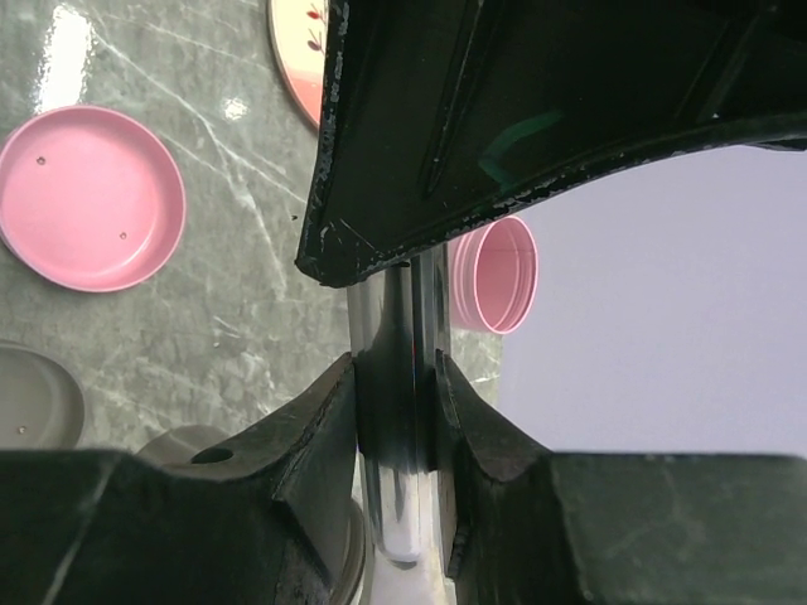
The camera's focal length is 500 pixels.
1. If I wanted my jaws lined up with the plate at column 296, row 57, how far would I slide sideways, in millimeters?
Left by 98 mm.
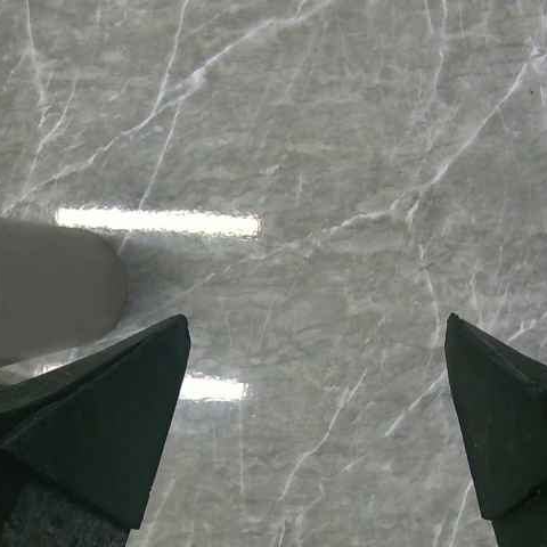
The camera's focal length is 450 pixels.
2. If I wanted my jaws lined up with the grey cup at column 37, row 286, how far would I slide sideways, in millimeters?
Left by 180 mm.
